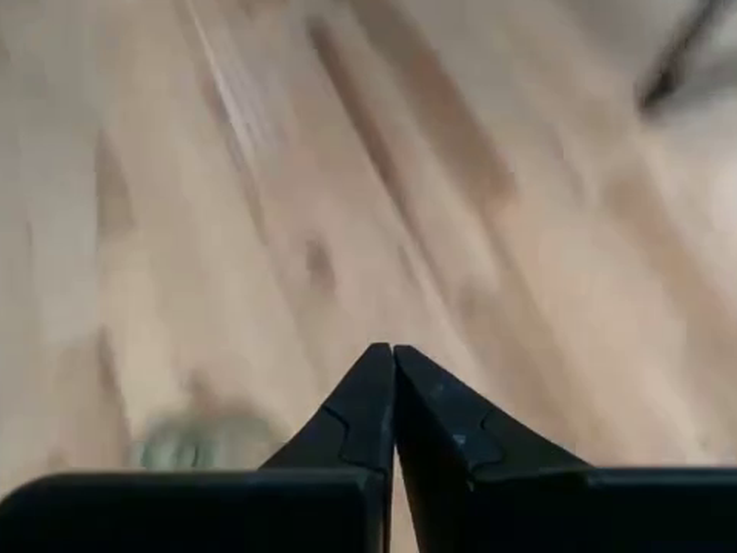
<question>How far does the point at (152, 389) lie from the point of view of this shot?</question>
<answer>33.2 centimeters</answer>
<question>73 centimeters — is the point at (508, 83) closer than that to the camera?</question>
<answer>Yes</answer>
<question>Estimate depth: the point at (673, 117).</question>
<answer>36.6 centimeters</answer>
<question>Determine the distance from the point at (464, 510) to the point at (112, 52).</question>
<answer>51.1 centimeters</answer>
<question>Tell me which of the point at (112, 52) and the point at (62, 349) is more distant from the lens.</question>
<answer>The point at (112, 52)</answer>
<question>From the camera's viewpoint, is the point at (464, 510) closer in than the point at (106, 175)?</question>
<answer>Yes</answer>
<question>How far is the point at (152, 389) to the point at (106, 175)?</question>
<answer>18.4 centimeters</answer>
